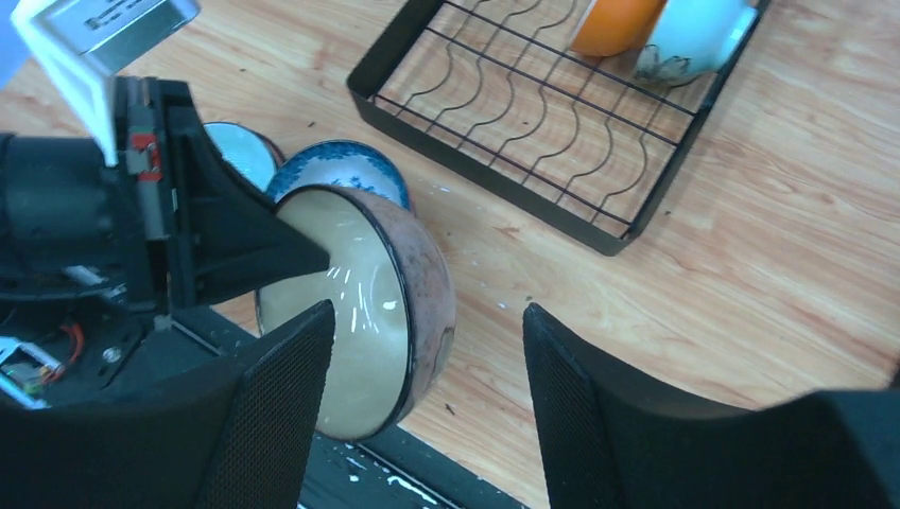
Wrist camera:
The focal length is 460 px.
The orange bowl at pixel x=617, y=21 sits 38.4 centimeters from the camera.
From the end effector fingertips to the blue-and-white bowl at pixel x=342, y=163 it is 25.8 centimeters.
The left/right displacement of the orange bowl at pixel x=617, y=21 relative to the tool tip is 15.0 centimeters right.
